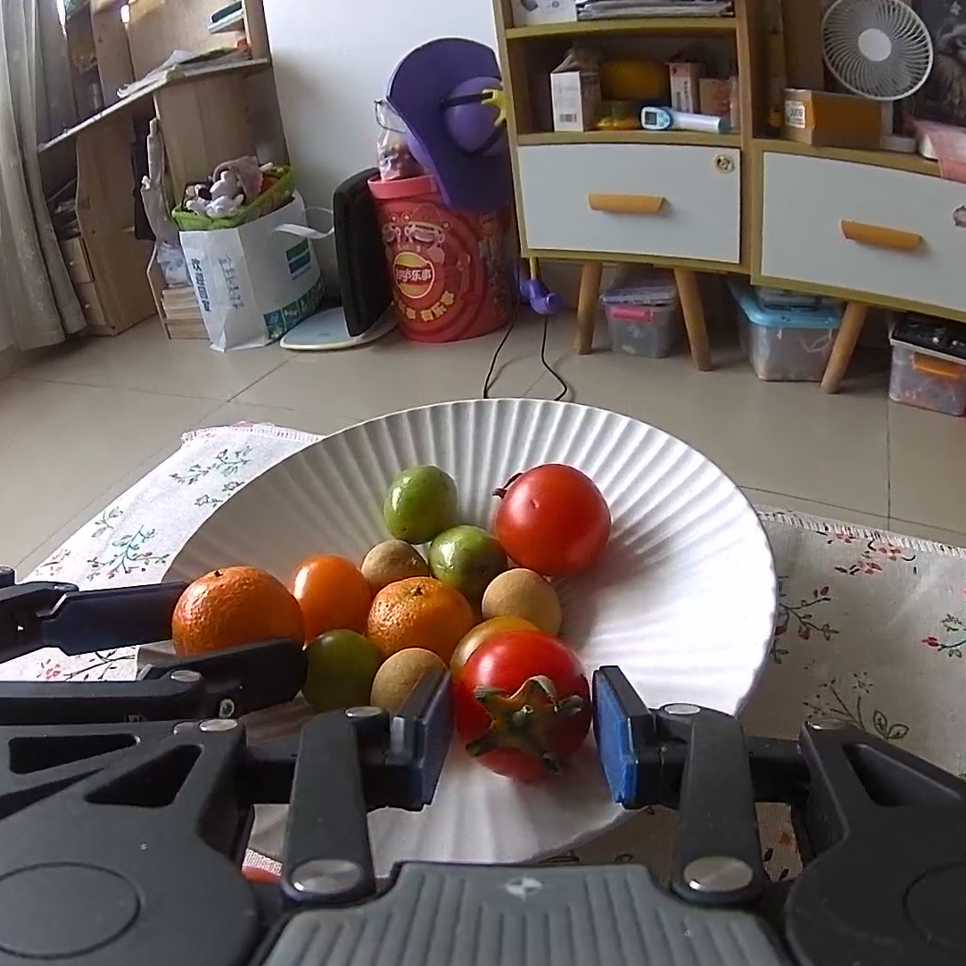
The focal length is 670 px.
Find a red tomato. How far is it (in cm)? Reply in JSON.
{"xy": [518, 696], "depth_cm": 14.5}
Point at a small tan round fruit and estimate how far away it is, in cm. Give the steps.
Position in the image: (518, 591)
Edges: (486, 588), (560, 607)
Apparent size = sqrt((560 - 486)**2 + (607 - 588)**2) = 76 px
Real size ~ 2.4 cm
Depth = focal length * real size / apparent size = 670 * 2.4 / 76 = 21.2 cm
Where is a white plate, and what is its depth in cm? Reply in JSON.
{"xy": [677, 599], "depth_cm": 20.2}
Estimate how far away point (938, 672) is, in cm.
19.4
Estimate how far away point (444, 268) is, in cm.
118.3
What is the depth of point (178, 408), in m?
1.233
